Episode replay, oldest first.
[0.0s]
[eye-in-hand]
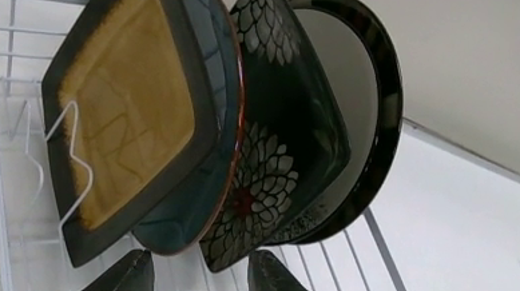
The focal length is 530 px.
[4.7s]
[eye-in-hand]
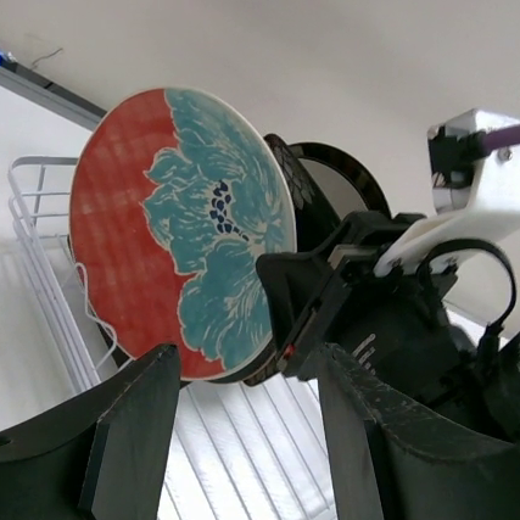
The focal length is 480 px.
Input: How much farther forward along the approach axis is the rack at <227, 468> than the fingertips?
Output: 0.082 metres
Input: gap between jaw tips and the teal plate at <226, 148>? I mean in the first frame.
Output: 0.181 metres
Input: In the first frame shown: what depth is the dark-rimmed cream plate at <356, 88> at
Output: 0.394 metres
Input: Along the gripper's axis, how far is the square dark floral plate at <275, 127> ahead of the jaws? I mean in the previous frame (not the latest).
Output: 0.223 metres
